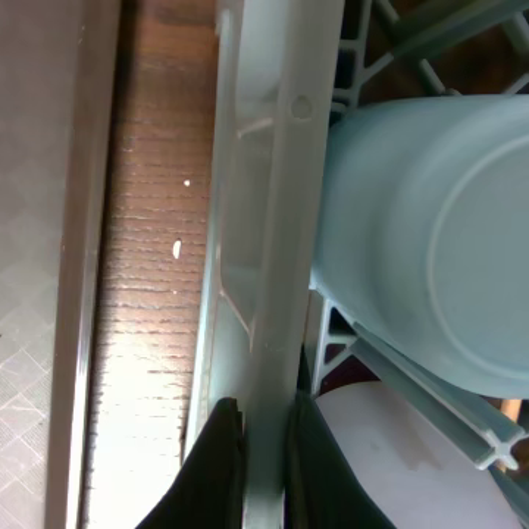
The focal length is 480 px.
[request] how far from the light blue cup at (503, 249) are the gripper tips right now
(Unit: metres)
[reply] 0.059m
